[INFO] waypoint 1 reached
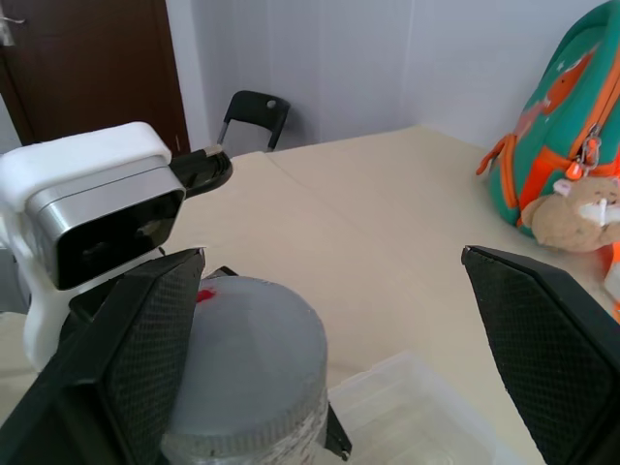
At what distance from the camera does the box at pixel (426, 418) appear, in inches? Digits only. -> 10.4
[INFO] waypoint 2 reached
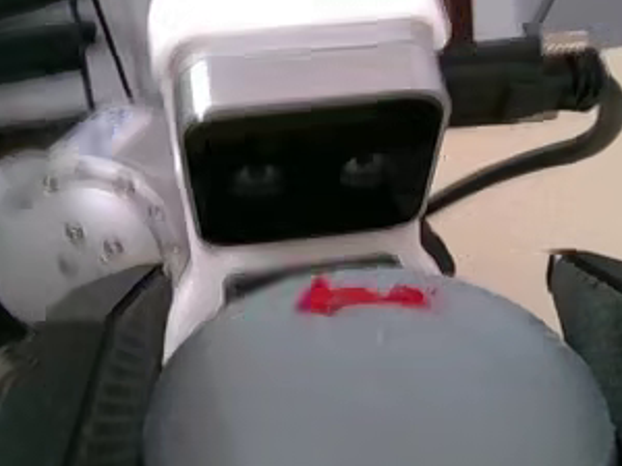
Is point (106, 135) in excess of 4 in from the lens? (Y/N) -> Y
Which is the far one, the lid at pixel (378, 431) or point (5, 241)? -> point (5, 241)
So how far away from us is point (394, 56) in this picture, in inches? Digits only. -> 4.8
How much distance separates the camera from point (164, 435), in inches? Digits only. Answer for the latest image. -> 3.2
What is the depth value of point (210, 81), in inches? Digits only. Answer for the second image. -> 4.6
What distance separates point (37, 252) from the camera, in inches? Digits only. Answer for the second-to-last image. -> 4.5
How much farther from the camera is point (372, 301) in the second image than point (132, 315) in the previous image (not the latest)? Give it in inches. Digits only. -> 1.1
